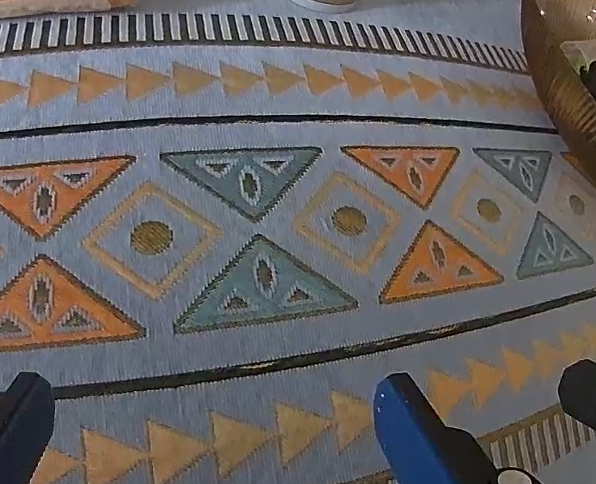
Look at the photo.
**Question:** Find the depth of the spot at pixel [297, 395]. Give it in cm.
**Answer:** 20.7 cm

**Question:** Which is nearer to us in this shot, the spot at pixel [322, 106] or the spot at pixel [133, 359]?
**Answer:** The spot at pixel [133, 359]

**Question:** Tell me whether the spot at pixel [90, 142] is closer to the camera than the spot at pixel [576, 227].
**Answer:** Yes

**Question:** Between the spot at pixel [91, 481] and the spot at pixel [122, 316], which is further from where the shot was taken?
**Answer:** The spot at pixel [122, 316]

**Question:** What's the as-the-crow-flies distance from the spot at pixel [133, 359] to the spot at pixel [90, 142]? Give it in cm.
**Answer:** 10.8 cm

